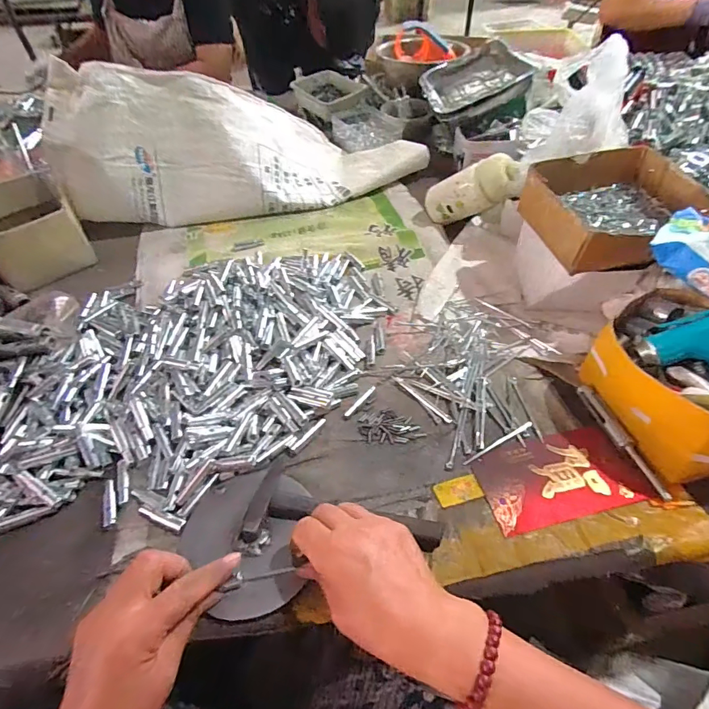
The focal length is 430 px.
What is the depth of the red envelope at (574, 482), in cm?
42.9
